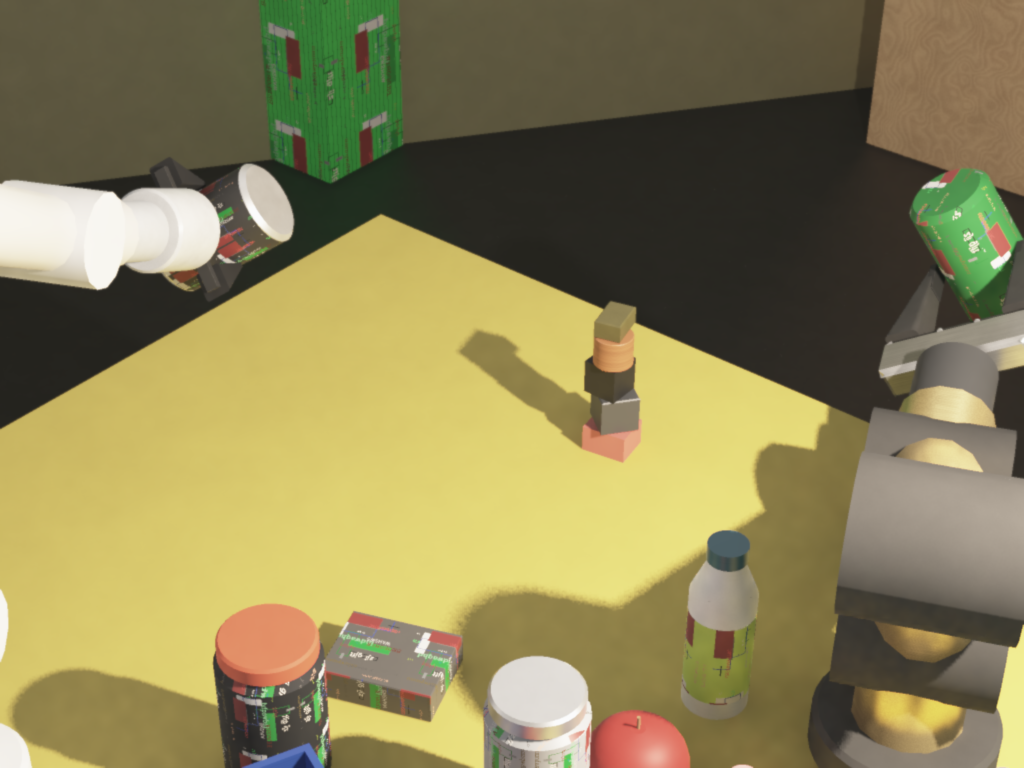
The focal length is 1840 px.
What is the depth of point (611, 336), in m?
1.540
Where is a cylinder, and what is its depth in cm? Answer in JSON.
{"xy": [614, 353], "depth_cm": 154.4}
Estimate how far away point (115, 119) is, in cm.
362.1
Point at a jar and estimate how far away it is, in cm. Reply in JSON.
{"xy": [537, 716], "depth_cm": 116.3}
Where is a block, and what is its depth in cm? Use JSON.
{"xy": [616, 414], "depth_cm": 158.2}
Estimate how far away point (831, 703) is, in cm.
131.3
